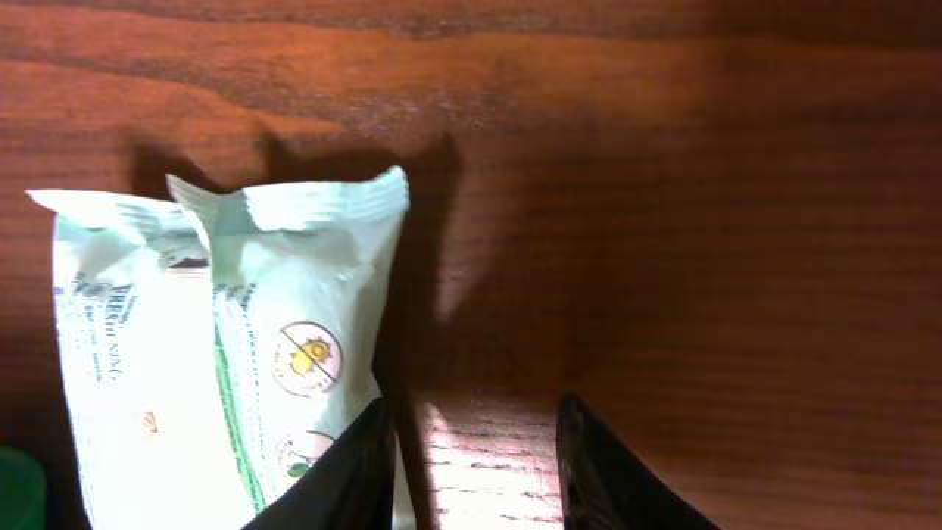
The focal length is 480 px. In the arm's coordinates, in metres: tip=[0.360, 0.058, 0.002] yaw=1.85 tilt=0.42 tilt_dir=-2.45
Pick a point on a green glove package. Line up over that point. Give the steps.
Green glove package: pixel (221, 287)
Where the gripper would land: (476, 413)
Gap right in the picture ≈ -0.042 m
Gap up in the picture ≈ 0.031 m
Picture right, in the arm's axes = (cos(yaw), sin(yaw)) = (cos(1.85), sin(1.85)) = (-0.276, 0.961)
Picture up, in the arm's axes = (-sin(yaw), cos(yaw)) = (-0.961, -0.276)
Move = gap right × picture right + gap up × picture up = -0.042 × (-0.276, 0.961) + 0.031 × (-0.961, -0.276) = (-0.018, -0.049) m
Target = tip + move = (0.360, 0.058) + (-0.018, -0.049) = (0.342, 0.009) m
Length of the move = √((-0.018)² + (-0.049)²) = 0.052 m
Lined up already (within 0.02 m)? 0.052 ≥ 0.02, so no
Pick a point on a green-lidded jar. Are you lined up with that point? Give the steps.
Green-lidded jar: pixel (31, 499)
Where the gripper would land: (476, 413)
Gap right in the picture ≈ -0.108 m
Gap up in the picture ≈ -0.025 m
Picture right, in the arm's axes = (cos(yaw), sin(yaw)) = (cos(1.85), sin(1.85)) = (-0.276, 0.961)
Picture up, in the arm's axes = (-sin(yaw), cos(yaw)) = (-0.961, -0.276)
Move = gap right × picture right + gap up × picture up = -0.108 × (-0.276, 0.961) + (-0.025) × (-0.961, -0.276) = (0.054, -0.097) m
Target = tip + move = (0.360, 0.058) + (0.054, -0.097) = (0.414, -0.039) m
Length of the move = √(0.054² + (-0.097)²) = 0.111 m
Lined up (within 0.02 m)? 0.111 ≥ 0.02, so no
